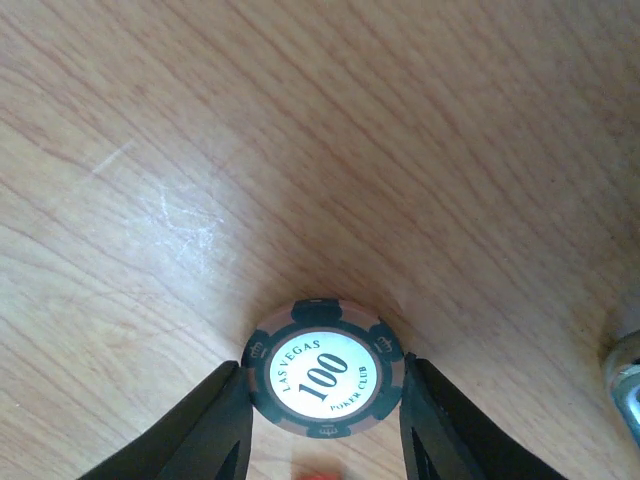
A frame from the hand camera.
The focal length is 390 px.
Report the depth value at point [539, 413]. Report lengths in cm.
10.6 cm
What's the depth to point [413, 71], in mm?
75 mm
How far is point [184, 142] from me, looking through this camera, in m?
0.082 m
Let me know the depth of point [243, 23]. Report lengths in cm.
7.3 cm
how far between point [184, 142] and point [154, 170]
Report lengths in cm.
0.9 cm
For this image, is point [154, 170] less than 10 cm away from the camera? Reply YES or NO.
YES
